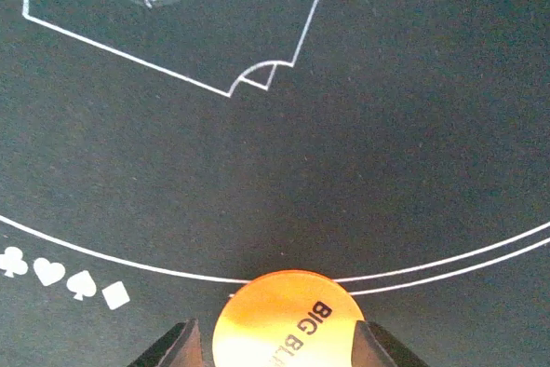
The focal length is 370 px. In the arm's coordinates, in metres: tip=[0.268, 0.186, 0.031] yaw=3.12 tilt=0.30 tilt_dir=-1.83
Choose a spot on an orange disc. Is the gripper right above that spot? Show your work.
Orange disc: pixel (284, 333)
Where the gripper would land: (273, 313)
Gap right in the picture ≈ 0.003 m
Gap up in the picture ≈ -0.007 m
Picture right, in the arm's axes = (cos(yaw), sin(yaw)) = (cos(3.12), sin(3.12)) = (-1.000, 0.022)
Picture up, in the arm's axes = (-sin(yaw), cos(yaw)) = (-0.022, -1.000)
Move = gap right × picture right + gap up × picture up = 0.003 × (-1.000, 0.022) + (-0.007) × (-0.022, -1.000) = (-0.003, 0.007) m
Target = tip + move = (0.268, 0.186) + (-0.003, 0.007) = (0.265, 0.193) m
Distance to move = √((-0.003)² + 0.007²) = 0.008 m
Lined up (within 0.02 m)? 0.008 < 0.02, so yes
